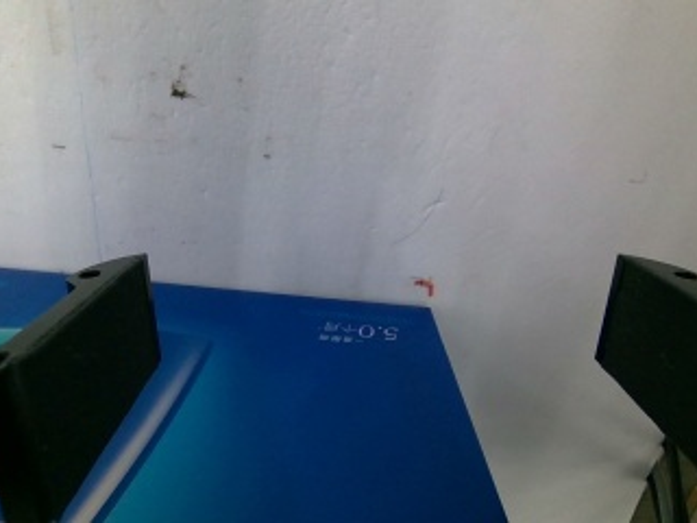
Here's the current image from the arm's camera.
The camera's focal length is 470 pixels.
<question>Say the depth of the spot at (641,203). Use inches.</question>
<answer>8.4 in</answer>
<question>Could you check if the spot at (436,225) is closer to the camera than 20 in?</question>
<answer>yep</answer>
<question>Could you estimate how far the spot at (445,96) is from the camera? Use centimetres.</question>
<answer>19.3 cm</answer>
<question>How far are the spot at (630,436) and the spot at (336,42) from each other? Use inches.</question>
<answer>10.0 in</answer>
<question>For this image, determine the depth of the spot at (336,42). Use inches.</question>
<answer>7.2 in</answer>
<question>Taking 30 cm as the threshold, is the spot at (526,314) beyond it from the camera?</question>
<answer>nope</answer>
